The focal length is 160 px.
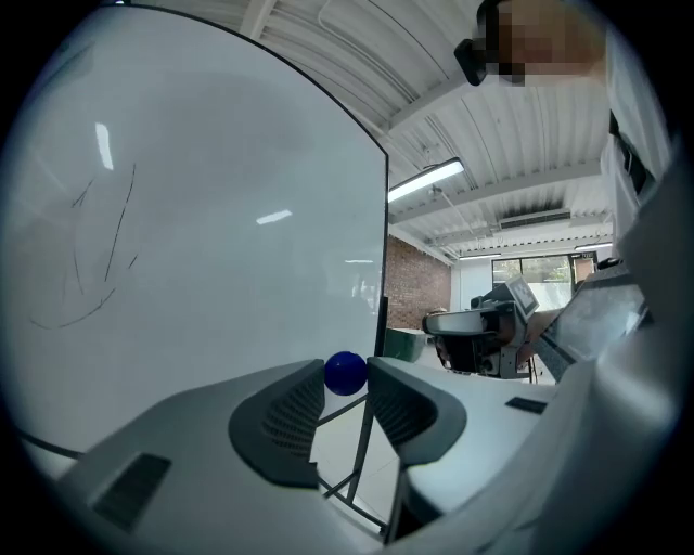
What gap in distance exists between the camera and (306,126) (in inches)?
13.24

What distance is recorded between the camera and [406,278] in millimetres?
4181

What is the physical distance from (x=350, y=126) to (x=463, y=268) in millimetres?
6352

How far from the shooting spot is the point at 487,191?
7.177ft

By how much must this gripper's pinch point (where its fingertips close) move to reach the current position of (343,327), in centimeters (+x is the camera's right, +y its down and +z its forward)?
(-2.1, 9.2, 32.2)

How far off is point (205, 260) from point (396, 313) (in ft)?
13.239

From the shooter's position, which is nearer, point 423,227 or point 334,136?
point 334,136

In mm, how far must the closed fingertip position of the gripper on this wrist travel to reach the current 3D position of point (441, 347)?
167

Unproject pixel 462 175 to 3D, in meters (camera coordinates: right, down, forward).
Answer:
(1.900, -1.659, 2.137)

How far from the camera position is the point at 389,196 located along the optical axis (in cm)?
233.3

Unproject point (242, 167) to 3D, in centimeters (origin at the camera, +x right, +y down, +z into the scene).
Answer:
(-19.5, -19.9, 23.9)

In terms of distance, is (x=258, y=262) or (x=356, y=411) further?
(x=356, y=411)

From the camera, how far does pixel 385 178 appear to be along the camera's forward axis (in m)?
0.627

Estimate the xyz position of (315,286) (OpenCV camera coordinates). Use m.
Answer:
(-0.075, 0.028, 0.367)

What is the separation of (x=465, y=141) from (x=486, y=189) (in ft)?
3.818

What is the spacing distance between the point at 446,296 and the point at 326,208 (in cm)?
669.6

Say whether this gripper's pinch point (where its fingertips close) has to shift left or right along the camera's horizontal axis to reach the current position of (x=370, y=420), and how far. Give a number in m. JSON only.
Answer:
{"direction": "right", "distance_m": 0.075}

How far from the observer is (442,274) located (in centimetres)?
567.5

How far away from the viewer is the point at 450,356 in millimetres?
197

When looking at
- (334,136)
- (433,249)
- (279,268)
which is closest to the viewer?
(279,268)

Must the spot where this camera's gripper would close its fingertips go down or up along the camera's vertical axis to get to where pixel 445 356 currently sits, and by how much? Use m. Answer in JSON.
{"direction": "down", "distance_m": 0.066}

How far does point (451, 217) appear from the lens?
11.587ft

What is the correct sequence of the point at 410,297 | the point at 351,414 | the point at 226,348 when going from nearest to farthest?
the point at 226,348 → the point at 351,414 → the point at 410,297

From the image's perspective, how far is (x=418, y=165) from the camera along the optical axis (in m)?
2.151

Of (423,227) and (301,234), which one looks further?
(423,227)

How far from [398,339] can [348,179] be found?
3.182 meters

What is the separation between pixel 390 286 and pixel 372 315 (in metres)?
3.346
